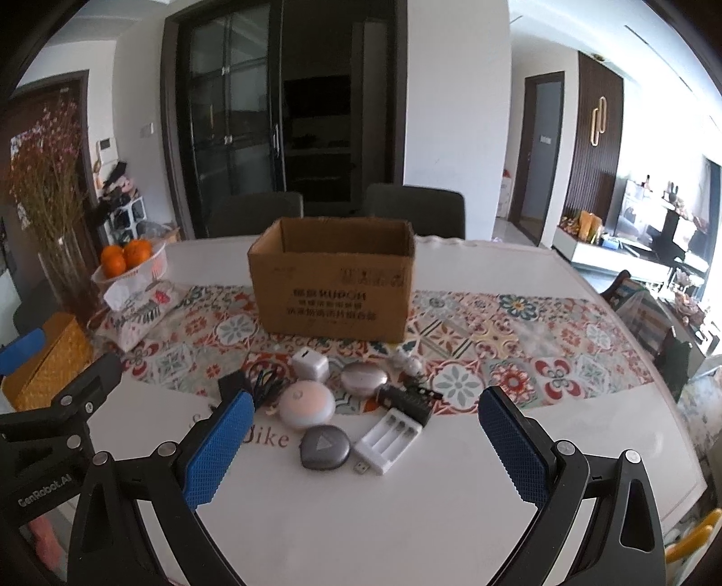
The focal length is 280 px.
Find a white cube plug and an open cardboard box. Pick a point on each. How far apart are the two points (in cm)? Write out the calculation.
White cube plug: at (309, 363), depth ≈ 35.0 cm
Open cardboard box: at (333, 286), depth ≈ 38.1 cm
Gap in the image plane ≈ 10.5 cm
Depth gap = 38.1 − 35.0 = 3.1 cm
Straight-line distance = √(gap in the image plane² + depth gap²) = √(10.5² + 3.1²) = 10.9 cm
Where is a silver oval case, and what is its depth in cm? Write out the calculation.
Pixel: (364, 379)
Edge pixels: (347, 364), (376, 391)
Size in the image = √((376 − 347)² + (391 − 364)²) = 40 px
Physical size ≈ 5.4 cm
Depth = focal length × physical size ÷ size in the image = 280 × 5.4 ÷ 40 = 37.8 cm
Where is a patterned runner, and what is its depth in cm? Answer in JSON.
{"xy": [519, 343], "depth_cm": 43.8}
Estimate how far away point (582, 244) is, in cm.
191.5
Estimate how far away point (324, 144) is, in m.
3.119
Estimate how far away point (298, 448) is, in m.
0.296
